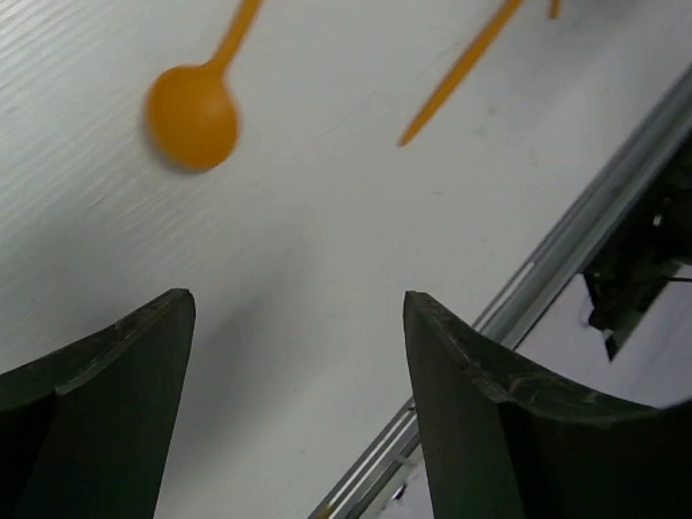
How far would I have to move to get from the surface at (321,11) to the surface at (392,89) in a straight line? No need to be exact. 6 centimeters
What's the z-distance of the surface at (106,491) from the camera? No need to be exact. 9 centimeters
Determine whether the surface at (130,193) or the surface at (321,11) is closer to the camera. The surface at (130,193)
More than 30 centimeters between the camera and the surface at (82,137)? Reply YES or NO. NO
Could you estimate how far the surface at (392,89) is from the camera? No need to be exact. 28 centimeters
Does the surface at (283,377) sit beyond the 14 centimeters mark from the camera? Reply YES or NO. YES
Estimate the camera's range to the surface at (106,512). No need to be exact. 9 centimeters
